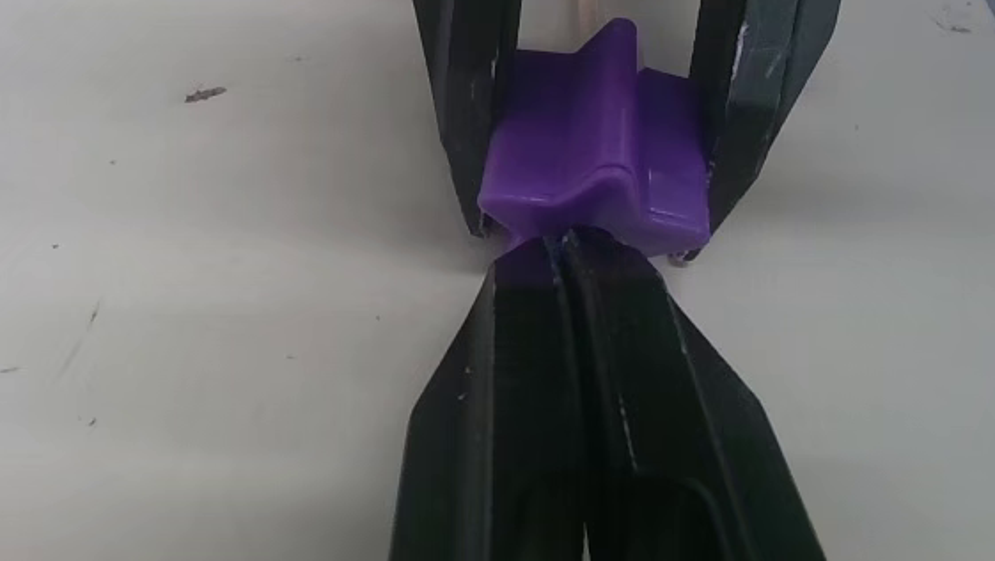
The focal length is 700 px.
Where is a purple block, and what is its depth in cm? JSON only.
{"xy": [596, 139], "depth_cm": 9.0}
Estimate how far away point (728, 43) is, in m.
0.096
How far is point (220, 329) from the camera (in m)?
0.103
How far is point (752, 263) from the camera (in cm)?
11.2
